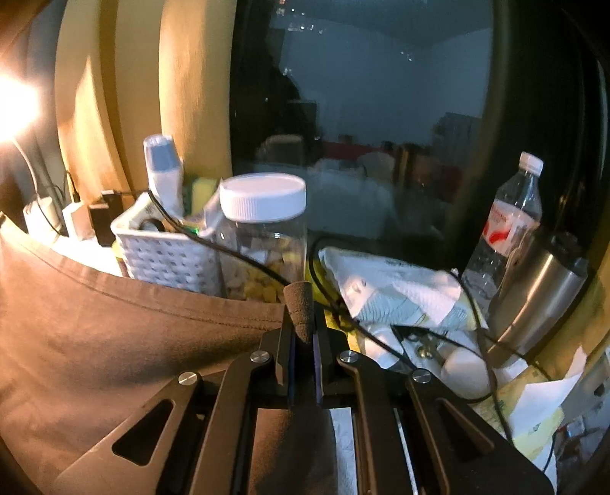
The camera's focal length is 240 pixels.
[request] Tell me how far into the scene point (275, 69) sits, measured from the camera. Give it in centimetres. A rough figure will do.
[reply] 26 cm
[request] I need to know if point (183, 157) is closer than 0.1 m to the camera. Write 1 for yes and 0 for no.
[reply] 0
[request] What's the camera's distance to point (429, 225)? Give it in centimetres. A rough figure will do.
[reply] 39 cm
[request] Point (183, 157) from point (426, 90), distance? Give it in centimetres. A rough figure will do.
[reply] 35 cm
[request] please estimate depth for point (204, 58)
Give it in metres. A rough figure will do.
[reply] 0.13 m
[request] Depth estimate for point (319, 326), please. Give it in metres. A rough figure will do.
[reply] 0.10 m
